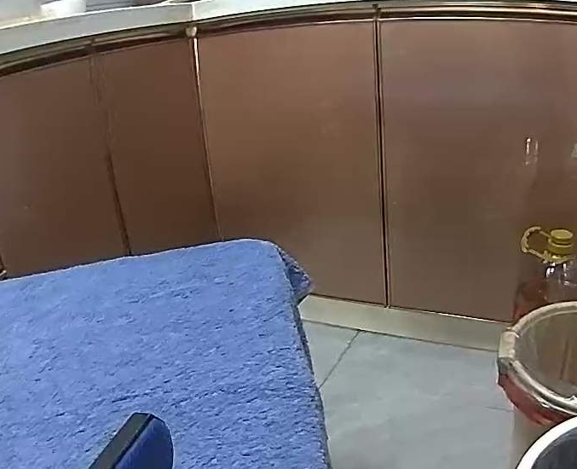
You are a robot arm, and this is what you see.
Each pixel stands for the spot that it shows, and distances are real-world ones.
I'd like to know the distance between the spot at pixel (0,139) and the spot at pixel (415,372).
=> 36.6in
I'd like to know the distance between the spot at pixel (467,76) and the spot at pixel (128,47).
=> 26.4in
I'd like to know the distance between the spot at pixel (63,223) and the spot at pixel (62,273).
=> 12.8in
